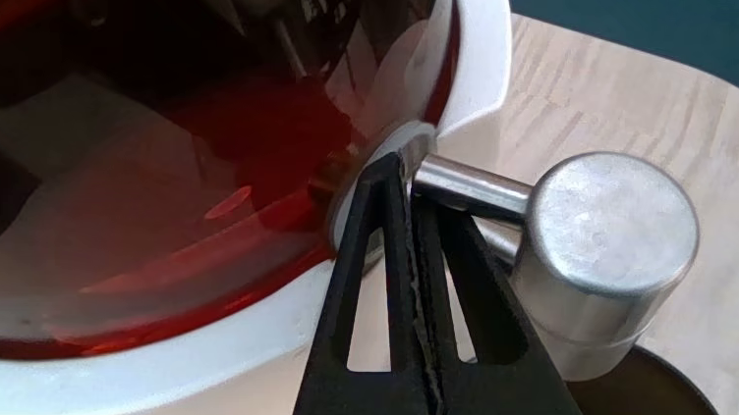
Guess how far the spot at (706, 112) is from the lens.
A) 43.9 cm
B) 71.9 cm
A
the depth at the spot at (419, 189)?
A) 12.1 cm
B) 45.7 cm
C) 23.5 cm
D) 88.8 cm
A
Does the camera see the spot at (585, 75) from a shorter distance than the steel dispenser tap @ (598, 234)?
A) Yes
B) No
B
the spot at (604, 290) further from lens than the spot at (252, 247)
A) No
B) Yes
A
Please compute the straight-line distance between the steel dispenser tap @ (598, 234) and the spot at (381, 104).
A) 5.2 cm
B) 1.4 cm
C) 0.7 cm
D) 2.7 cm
A
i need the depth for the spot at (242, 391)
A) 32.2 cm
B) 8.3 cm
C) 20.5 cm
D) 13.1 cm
D
